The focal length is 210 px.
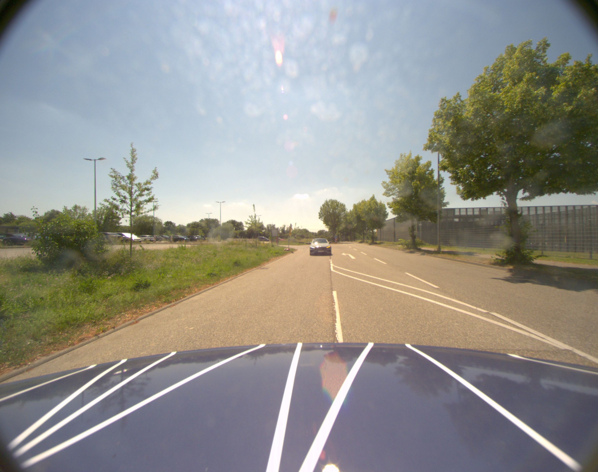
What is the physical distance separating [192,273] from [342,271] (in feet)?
21.4

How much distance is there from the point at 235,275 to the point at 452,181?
11.6 m

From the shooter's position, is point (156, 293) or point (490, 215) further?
point (490, 215)

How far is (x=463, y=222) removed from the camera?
4305 centimetres

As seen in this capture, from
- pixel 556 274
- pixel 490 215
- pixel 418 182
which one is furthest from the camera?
pixel 490 215

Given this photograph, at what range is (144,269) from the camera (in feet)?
25.5

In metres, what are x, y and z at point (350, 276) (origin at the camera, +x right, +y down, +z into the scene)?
(2.12, 1.61, 8.83)

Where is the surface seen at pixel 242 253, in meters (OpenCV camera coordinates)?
(-4.74, 1.26, 17.33)

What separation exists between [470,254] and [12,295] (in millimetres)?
22864

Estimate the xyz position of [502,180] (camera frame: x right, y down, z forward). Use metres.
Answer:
(9.64, -2.76, 10.00)

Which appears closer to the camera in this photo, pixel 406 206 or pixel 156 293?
pixel 156 293

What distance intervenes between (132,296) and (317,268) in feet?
25.7

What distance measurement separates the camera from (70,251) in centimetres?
657

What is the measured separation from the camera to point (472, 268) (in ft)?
33.0

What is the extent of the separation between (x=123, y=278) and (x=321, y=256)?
44.8 ft

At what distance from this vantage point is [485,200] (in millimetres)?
11220

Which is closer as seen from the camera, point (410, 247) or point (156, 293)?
point (156, 293)

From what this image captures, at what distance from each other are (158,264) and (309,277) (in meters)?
6.38

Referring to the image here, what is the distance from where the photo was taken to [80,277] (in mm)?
6400

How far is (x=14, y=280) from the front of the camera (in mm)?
5647

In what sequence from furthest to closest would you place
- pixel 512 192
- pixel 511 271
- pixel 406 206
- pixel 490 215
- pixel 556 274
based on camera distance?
pixel 490 215
pixel 406 206
pixel 512 192
pixel 511 271
pixel 556 274

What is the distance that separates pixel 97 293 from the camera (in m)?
5.28

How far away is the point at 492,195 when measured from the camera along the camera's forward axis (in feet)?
34.1
